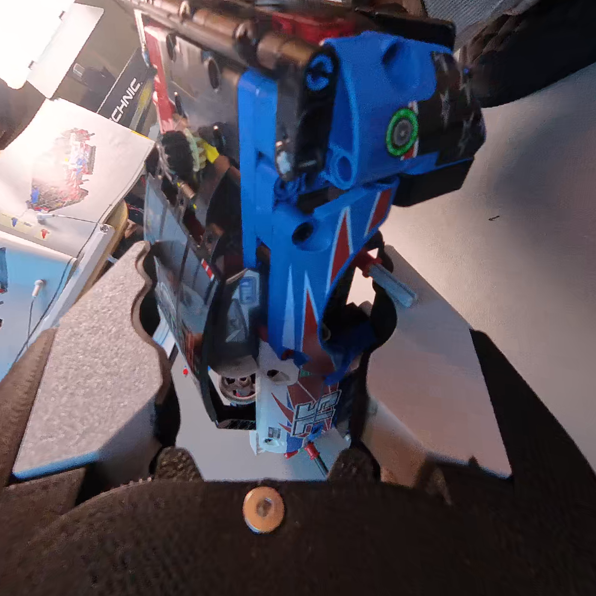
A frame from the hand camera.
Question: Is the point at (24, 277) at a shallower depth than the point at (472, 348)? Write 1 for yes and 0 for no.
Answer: 0

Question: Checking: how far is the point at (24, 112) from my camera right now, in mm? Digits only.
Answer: 528

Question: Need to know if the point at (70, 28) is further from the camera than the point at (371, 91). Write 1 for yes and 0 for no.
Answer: 1

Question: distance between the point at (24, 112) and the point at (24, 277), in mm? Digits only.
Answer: 323

